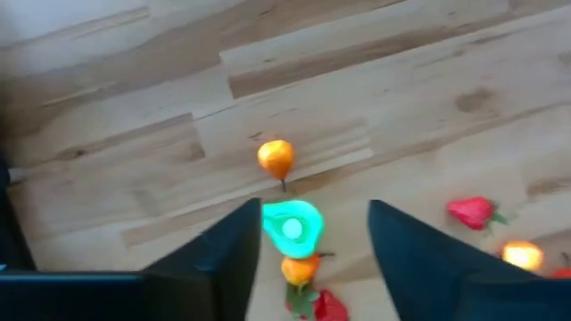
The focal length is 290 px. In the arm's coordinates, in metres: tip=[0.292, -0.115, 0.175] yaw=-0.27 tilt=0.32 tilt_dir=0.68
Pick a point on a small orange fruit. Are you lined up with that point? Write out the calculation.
Small orange fruit: pixel (276, 158)
Going straight down, the gripper lands at: (268, 170)
Error right in the image: about 0.006 m
Error up in the image: about 0.011 m
Image right, in the arm's axes = (cos(yaw), sin(yaw)) = (cos(-0.27), sin(-0.27)) = (0.964, -0.267)
Image up, in the arm's axes = (-sin(yaw), cos(yaw)) = (0.267, 0.964)
Move = error right * image right + error up * image up = 0.006 * (0.964, -0.267) + 0.011 * (0.267, 0.964) = (0.009, 0.009) m
Goal = tip + move = (0.292, -0.115) + (0.009, 0.009) = (0.301, -0.106) m
Distance to move = sqrt(0.009^2 + 0.009^2) = 0.013 m
Lined up (within 0.02 m)? 0.013 < 0.02, so yes
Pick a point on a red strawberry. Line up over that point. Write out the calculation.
Red strawberry: pixel (326, 307)
Going straight down, the gripper lands at: (268, 170)
Error right in the image: about 0.052 m
Error up in the image: about -0.129 m
Image right, in the arm's axes = (cos(yaw), sin(yaw)) = (cos(-0.27), sin(-0.27)) = (0.964, -0.267)
Image up, in the arm's axes = (-sin(yaw), cos(yaw)) = (0.267, 0.964)
Move = error right * image right + error up * image up = 0.052 * (0.964, -0.267) + (-0.129) * (0.267, 0.964) = (0.016, -0.138) m
Goal = tip + move = (0.292, -0.115) + (0.016, -0.138) = (0.308, -0.253) m
Distance to move = sqrt(0.016^2 + (-0.138)^2) = 0.139 m
Lined up before the move (within 0.02 m)? 0.139 >= 0.02, so no
